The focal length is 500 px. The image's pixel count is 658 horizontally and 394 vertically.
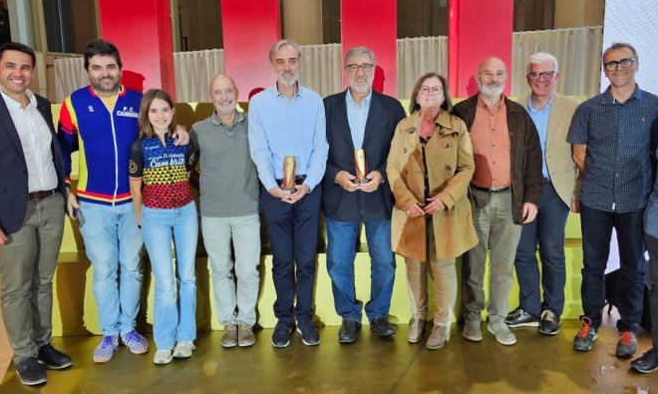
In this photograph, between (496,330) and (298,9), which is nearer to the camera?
(496,330)

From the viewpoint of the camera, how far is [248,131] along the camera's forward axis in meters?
3.00

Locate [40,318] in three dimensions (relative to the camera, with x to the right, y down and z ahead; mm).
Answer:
(-1754, 739, 3127)

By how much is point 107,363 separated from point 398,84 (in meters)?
6.67

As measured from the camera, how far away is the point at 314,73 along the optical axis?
872 cm

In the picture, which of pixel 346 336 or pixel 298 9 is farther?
pixel 298 9

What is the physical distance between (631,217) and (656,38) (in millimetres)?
1721

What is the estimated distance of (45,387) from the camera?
2.93 meters

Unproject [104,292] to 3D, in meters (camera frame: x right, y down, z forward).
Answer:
(-1.38, 0.59, 3.15)

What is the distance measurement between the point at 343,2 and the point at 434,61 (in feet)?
16.0

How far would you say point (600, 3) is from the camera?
26.7ft

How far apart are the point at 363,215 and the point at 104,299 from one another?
1.69m

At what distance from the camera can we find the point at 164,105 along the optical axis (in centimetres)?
287

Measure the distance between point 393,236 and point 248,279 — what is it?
965 millimetres

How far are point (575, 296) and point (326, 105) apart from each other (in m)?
2.24

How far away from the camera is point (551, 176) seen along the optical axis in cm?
302

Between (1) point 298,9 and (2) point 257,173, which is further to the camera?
(1) point 298,9

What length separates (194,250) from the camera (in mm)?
3115

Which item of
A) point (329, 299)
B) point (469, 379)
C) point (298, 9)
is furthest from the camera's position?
point (298, 9)

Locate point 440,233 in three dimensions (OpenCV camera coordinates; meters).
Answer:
(0.65, 0.22, 2.91)

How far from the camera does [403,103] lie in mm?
4204

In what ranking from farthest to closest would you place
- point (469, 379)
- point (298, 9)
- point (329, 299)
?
point (298, 9), point (329, 299), point (469, 379)

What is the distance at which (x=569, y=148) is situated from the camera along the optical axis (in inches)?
119
